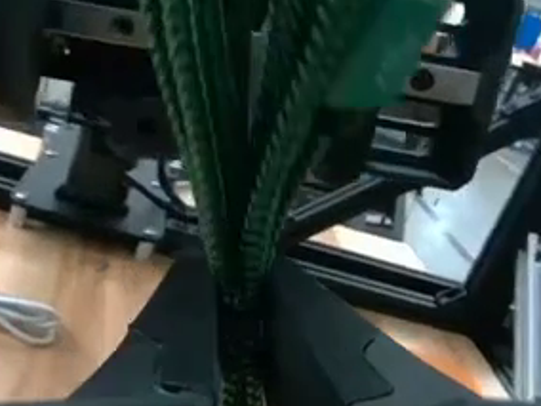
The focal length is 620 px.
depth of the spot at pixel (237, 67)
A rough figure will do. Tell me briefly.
About 8 cm from the camera.
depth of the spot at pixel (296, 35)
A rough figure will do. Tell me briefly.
About 8 cm from the camera.
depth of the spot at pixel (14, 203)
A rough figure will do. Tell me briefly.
About 50 cm from the camera.
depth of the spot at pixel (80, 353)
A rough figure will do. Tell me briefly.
About 39 cm from the camera.
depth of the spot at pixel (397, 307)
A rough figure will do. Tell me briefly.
About 59 cm from the camera.
